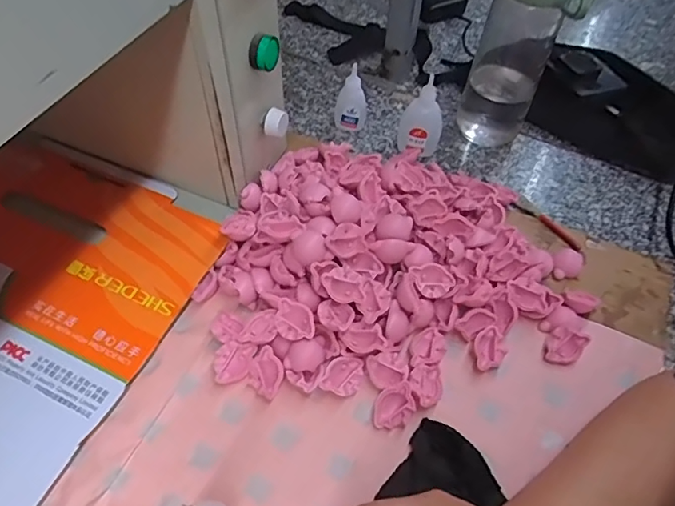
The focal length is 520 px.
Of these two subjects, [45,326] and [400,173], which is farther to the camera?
[400,173]

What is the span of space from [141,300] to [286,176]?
0.17 m

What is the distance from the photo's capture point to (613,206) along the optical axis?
525 mm

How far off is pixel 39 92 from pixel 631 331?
45.8 cm

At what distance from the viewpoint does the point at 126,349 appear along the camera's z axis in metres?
0.40

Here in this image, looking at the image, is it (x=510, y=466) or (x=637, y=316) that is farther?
(x=637, y=316)

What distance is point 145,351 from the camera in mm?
399

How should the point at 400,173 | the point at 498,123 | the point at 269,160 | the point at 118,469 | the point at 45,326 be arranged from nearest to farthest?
1. the point at 118,469
2. the point at 45,326
3. the point at 400,173
4. the point at 269,160
5. the point at 498,123

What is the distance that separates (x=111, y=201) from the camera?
1.575 feet

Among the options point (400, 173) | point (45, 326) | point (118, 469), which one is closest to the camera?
point (118, 469)

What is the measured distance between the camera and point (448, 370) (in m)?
0.41

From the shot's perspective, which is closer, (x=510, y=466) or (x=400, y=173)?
(x=510, y=466)

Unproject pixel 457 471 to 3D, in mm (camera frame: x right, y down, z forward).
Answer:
(85, 153, 365)

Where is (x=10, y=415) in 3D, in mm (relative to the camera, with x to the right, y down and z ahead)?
(-231, 115, 367)

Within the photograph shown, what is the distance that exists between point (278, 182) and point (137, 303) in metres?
0.17

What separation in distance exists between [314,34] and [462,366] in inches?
19.01

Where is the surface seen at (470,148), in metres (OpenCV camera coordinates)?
(0.147, -0.115, 0.571)

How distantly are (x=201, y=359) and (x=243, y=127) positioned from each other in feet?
0.65

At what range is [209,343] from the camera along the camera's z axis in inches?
16.35

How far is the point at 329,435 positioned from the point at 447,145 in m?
0.34

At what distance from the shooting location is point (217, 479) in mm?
357

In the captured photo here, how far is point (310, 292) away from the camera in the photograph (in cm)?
41.5

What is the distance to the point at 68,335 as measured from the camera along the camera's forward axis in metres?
0.40
